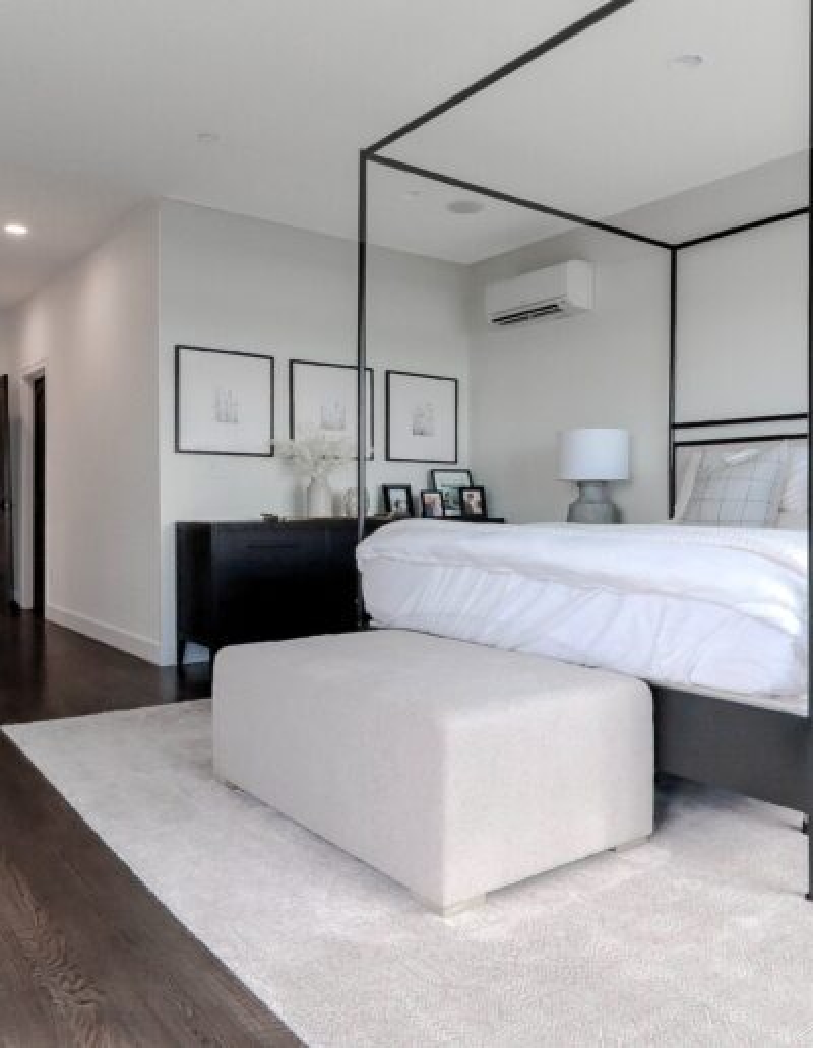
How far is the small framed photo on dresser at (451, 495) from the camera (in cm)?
574.6
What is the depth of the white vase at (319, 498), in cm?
496.1
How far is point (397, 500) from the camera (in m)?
5.500
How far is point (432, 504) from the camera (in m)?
5.547
